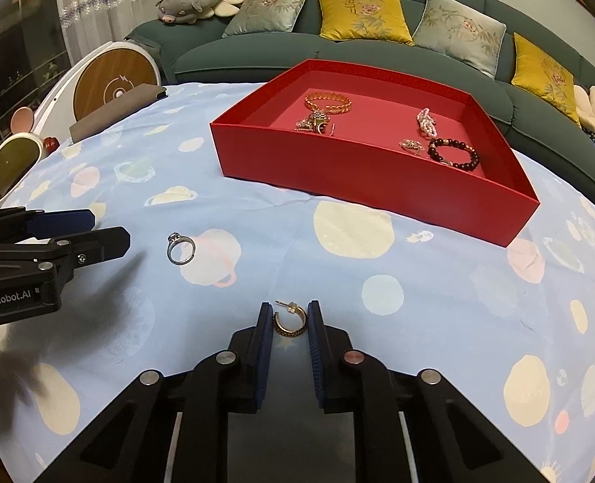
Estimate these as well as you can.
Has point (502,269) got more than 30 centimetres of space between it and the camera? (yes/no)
no
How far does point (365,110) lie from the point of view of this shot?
about 28.2 centimetres
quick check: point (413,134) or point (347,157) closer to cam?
point (347,157)
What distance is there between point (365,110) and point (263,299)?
about 26.8 centimetres
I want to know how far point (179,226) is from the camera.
about 16.7 centimetres
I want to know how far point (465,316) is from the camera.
about 12.0 centimetres
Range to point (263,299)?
about 13.4 centimetres
